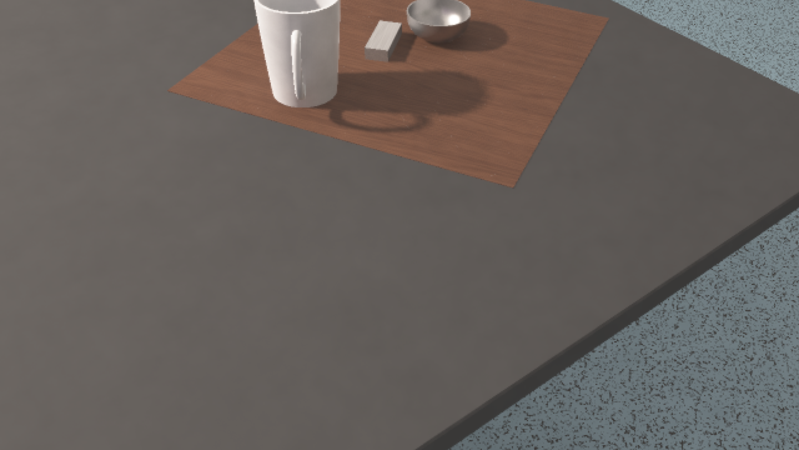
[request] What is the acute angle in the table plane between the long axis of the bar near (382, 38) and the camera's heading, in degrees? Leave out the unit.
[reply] 13
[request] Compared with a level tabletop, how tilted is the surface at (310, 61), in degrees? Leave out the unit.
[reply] 85
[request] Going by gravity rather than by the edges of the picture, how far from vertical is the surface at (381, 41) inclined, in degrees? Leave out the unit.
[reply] 90
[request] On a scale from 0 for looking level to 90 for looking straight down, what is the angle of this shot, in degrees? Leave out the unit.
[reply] 42
